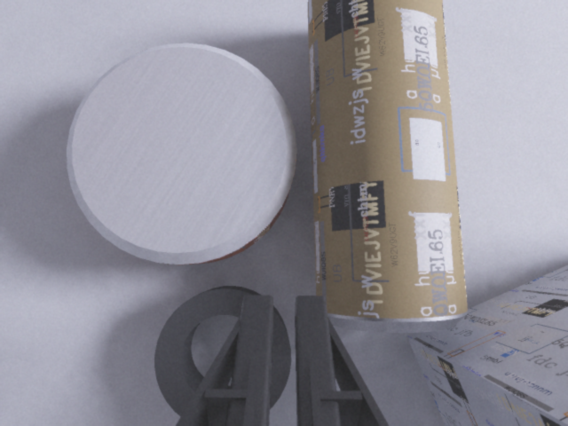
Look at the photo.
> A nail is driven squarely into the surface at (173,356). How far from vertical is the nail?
0 degrees
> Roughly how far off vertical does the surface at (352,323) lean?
31 degrees
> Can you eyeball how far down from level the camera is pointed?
82 degrees
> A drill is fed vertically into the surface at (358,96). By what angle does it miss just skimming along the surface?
59 degrees
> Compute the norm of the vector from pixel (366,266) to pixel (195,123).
8 centimetres
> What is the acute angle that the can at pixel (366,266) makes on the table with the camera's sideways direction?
89 degrees
